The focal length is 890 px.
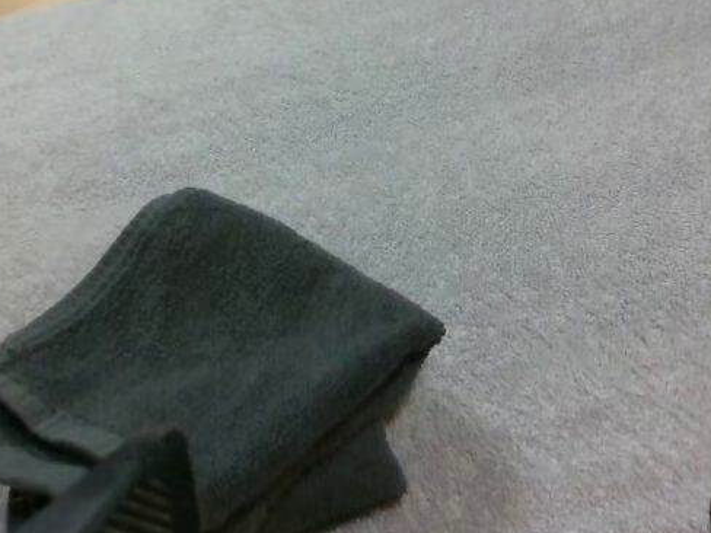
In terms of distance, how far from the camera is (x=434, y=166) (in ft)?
1.51

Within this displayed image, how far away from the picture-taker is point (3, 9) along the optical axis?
2.116 feet

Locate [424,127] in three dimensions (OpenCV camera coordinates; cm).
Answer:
(3.8, -7.6, 48.2)

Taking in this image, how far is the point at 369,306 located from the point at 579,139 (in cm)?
17.1

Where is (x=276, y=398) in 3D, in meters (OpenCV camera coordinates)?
(-0.028, 0.047, 0.322)

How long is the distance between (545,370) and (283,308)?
112mm

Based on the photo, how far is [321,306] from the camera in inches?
14.22

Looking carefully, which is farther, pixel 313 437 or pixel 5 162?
pixel 5 162

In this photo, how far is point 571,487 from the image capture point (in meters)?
0.33

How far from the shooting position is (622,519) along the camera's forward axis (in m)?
0.32

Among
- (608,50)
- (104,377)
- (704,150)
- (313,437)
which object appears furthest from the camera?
(608,50)

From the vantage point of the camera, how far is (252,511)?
30.6cm

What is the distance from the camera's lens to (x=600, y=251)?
402 mm

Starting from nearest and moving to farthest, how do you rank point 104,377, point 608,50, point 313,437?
point 313,437
point 104,377
point 608,50

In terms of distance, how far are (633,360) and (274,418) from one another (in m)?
0.15

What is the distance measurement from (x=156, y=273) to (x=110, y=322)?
1.08 inches

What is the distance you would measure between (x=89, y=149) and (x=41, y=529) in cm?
46.6

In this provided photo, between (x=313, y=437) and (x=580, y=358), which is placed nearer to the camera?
(x=313, y=437)

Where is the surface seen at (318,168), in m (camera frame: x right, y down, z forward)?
(-0.020, -0.053, 0.476)

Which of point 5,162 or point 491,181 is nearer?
point 491,181

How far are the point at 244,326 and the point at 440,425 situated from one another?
0.09 meters

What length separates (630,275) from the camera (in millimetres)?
390

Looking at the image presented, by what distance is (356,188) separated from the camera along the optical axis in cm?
46.1
